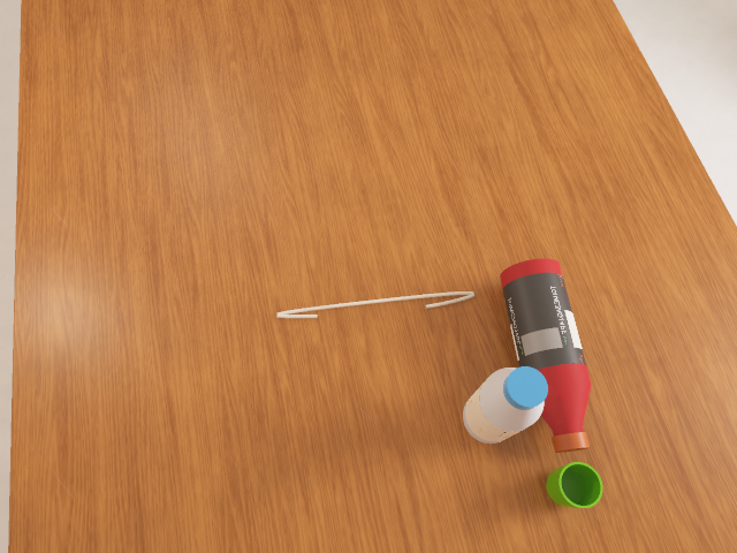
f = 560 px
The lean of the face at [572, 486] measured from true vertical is 90°.
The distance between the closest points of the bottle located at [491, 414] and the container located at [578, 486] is 47mm.
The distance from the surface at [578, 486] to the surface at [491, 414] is 138mm.
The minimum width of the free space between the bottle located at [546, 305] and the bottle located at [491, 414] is 10mm.
